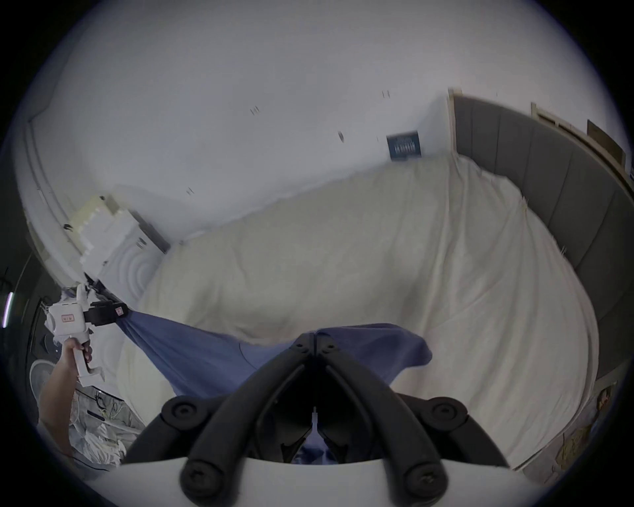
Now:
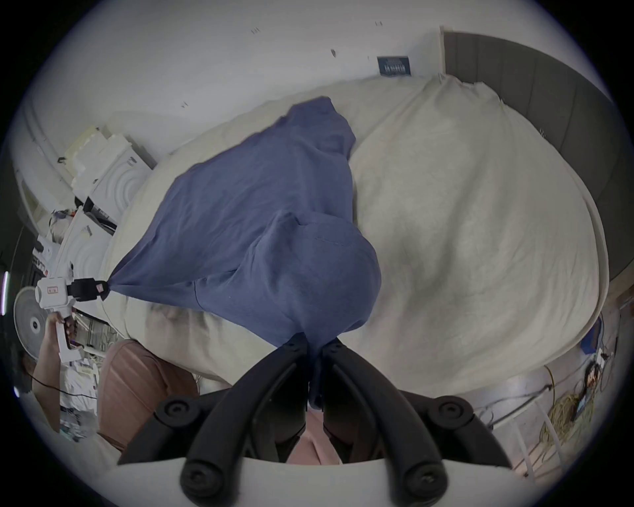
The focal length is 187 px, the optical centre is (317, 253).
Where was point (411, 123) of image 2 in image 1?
[444, 293]
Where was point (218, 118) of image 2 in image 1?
[228, 211]
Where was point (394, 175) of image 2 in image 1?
[426, 382]
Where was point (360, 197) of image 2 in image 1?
hidden
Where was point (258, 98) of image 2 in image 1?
[268, 193]
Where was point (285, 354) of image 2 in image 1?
on the gripper
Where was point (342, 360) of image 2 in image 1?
on the gripper
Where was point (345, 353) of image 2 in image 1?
on the gripper
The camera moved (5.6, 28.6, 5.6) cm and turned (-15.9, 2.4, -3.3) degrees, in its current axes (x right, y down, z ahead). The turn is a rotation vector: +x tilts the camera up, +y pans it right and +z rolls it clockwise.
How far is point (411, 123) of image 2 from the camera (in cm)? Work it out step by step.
In image 1: (444, 293)
Lens distortion: too large to triangulate
Depth by eye ≈ 30.8 cm
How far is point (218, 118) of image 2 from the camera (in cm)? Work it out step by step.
In image 1: (228, 211)
Lens distortion: too large to triangulate
Depth by eye ≈ 91.0 cm
